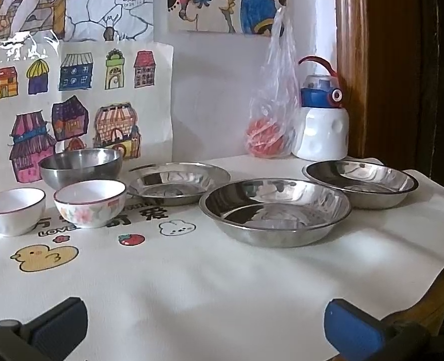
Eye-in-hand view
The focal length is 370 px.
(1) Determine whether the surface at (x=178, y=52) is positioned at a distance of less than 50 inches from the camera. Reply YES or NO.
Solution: YES.
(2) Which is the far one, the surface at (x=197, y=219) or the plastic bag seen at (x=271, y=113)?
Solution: plastic bag seen at (x=271, y=113)
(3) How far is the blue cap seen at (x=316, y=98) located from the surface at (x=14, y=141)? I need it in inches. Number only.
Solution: 20.6
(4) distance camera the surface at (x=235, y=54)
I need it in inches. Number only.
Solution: 26.9
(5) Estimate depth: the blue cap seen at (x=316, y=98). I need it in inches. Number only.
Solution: 25.5
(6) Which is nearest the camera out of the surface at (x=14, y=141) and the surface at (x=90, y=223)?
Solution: surface at (x=90, y=223)
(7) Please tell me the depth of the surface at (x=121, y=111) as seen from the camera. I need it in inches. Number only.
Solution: 23.8
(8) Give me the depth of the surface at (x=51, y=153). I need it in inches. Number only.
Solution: 22.0
